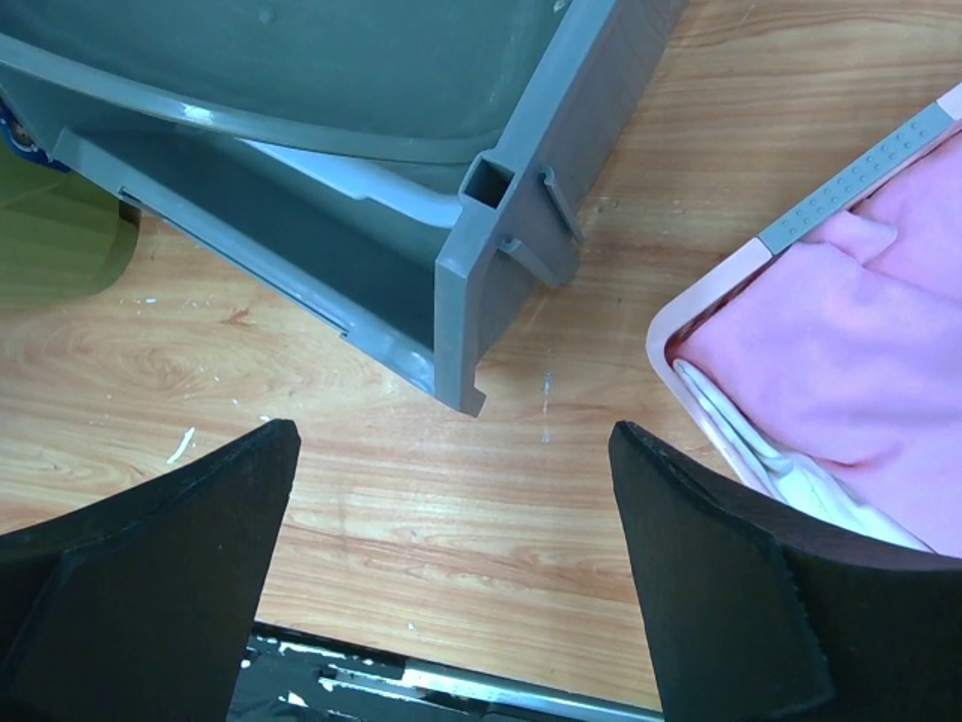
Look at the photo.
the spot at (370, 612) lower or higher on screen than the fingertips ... lower
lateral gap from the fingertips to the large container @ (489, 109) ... right by 0.5 inches
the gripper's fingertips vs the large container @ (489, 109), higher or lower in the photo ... lower
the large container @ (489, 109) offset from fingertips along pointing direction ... 6.8 inches
